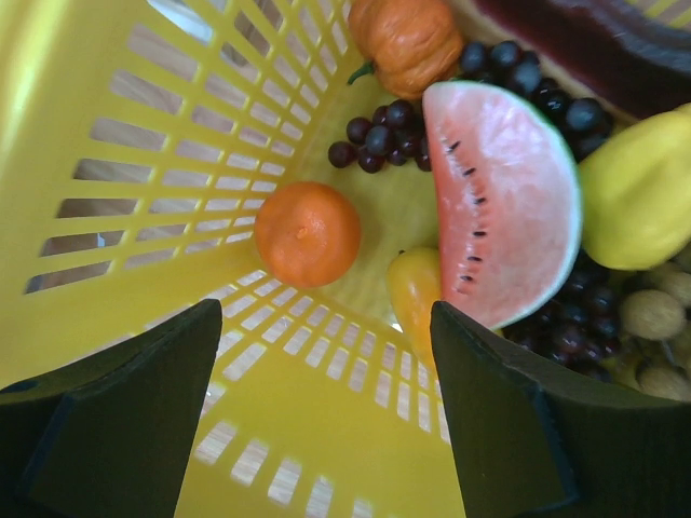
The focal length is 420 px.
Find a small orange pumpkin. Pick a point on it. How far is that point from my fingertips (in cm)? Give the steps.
Where the fingertips would meet: pixel (324, 311), depth ≈ 14.9 cm
Small orange pumpkin: pixel (408, 40), depth ≈ 24.8 cm
Ahead = object depth - fingertip depth = 24.8 - 14.9 = 9.9 cm
Right of the fingertips ≈ 4.6 cm
Down from the fingertips ≈ -14.8 cm
Total distance = √(ahead² + right² + down²) = √(9.9² + 4.6² + (-14.8)²) = 18.4 cm
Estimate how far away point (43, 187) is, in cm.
13.6
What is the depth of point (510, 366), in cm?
8.7
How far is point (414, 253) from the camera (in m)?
0.304
